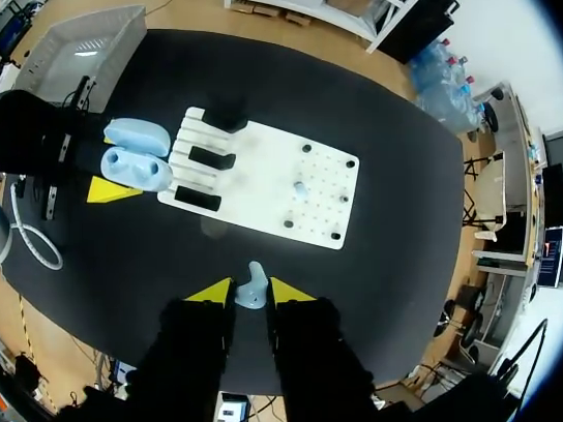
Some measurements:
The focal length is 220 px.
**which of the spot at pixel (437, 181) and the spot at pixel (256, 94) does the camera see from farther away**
the spot at pixel (437, 181)

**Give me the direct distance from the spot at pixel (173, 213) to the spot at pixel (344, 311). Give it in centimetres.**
32.8 cm

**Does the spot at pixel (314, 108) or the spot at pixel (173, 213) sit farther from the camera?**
the spot at pixel (314, 108)

